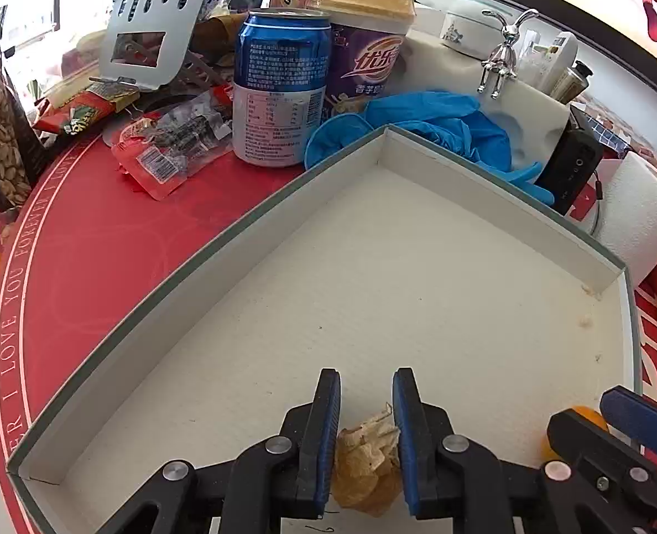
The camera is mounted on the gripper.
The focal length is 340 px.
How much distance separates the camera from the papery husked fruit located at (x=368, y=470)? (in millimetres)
about 91 millimetres
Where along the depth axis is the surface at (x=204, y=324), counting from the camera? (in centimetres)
about 14.3 centimetres
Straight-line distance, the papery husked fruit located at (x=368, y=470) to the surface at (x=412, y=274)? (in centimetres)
about 11.3 centimetres
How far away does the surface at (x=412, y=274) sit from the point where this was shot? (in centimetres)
about 18.1 centimetres
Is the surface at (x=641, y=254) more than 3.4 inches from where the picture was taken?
yes
